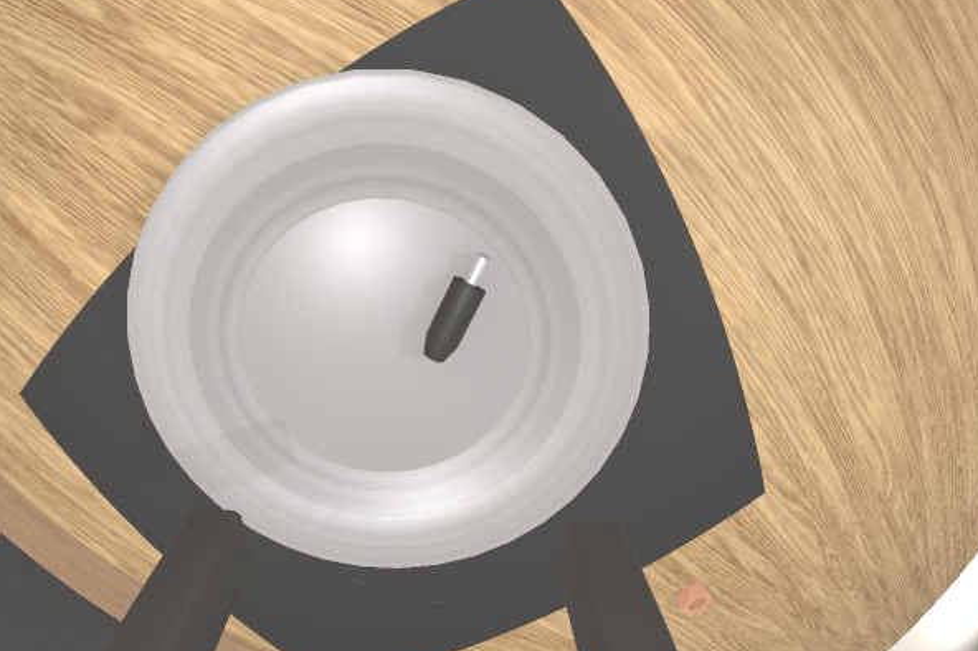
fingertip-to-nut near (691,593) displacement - Right 16.0 centimetres, down 13.6 centimetres and forward 9.1 centimetres
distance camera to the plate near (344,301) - 16.4 centimetres
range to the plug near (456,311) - 15.3 centimetres
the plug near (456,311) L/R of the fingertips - Right
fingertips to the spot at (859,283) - 24.4 centimetres
